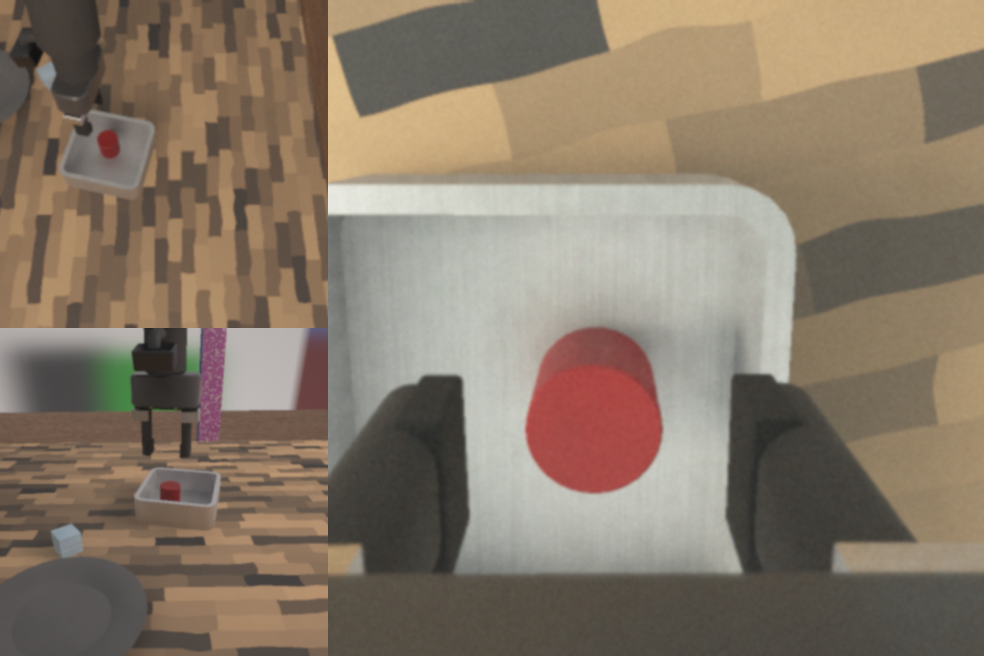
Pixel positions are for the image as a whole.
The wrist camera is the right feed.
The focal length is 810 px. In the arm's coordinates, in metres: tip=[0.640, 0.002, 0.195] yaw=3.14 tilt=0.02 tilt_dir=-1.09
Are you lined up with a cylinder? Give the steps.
Cylinder: pixel (595, 412)
Going straight down, the gripper lands at: (600, 312)
Gap right in the picture ≈ -0.002 m
Gap up in the picture ≈ -0.016 m
Picture right, in the arm's axes = (cos(yaw), sin(yaw)) = (cos(3.14), sin(3.14)) = (-1.000, 0.002)
Picture up, in the arm's axes = (-sin(yaw), cos(yaw)) = (-0.002, -1.000)
Move = gap right × picture right + gap up × picture up = -0.002 × (-1.000, 0.002) + (-0.016) × (-0.002, -1.000) = (0.002, 0.016) m
Goal = tip + move = (0.640, 0.002) + (0.002, 0.016) = (0.642, 0.018) m
Distance to move = √(0.002² + 0.016²) = 0.016 m
Lined up (within 0.02 m)? 0.016 < 0.02, so yes
